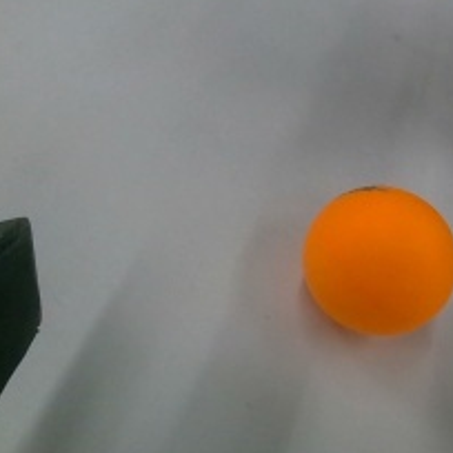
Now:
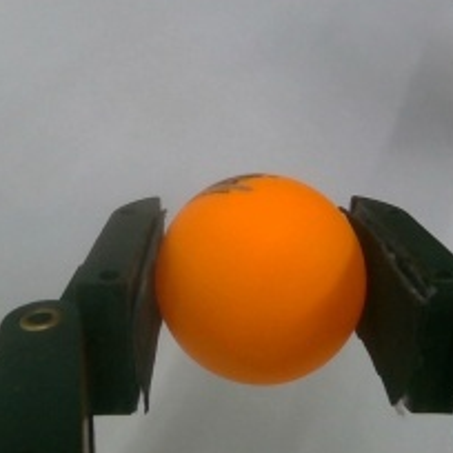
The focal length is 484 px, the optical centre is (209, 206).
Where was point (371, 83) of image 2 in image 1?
[275, 75]
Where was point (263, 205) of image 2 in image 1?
moved
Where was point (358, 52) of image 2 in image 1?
[259, 39]
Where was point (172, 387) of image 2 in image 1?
out of view
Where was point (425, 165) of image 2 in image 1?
[347, 174]
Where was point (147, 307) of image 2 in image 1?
on the gripper
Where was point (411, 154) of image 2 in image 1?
[328, 161]
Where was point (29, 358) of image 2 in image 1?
on the gripper
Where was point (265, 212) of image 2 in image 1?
moved
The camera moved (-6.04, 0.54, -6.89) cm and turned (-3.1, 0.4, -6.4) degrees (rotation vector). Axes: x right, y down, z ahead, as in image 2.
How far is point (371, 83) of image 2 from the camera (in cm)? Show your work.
Same point in image 1: (275, 75)
Lens distortion: small
Without the rotation = (275, 75) rotated by (3.1, -0.4, 6.4) degrees = (288, 55)
Parallax in x = 288 - 371 = -83 px
Pixels from centre = 288 - 209 = 79 px
Depth = (focal length * move right - pixels from centre * move ahead) / parallax = (484 * (-6.04) - 79 * (-6.89)) / (-83) = (-2923.36 - (-544.31)) / (-83) = -2379.05 / (-83) = 28.7 cm
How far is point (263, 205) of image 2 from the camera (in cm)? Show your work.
Same point in image 1: it moved, so can't triangulate
Estimated depth: about 7.4 cm
